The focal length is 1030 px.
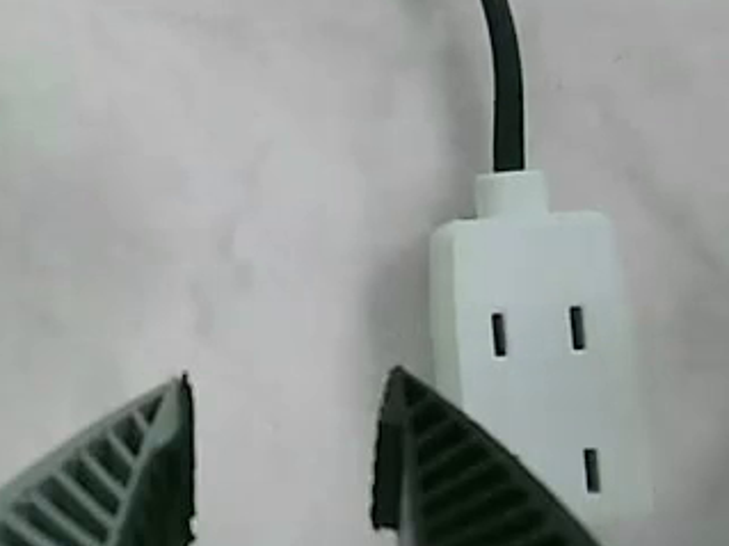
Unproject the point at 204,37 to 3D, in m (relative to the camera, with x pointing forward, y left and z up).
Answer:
(0.178, 0.028, 0.041)

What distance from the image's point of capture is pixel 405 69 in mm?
179

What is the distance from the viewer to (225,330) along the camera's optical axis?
0.180 metres

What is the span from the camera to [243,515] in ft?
0.593

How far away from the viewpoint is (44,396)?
17.9 centimetres

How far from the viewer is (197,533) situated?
0.592ft

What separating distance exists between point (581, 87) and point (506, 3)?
0.065 ft

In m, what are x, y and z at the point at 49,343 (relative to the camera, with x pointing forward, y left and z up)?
(0.179, 0.056, -0.013)

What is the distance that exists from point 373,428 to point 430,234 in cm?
3.5

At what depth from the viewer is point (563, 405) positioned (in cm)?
16.1

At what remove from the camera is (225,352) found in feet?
0.590

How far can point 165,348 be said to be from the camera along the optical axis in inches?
7.07

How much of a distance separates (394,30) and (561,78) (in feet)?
0.097

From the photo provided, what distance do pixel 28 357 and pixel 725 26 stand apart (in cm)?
13.3

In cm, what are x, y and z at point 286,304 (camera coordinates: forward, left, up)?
(18.0, 1.4, -0.6)

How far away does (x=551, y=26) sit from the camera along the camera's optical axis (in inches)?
7.07

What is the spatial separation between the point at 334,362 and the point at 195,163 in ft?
0.140
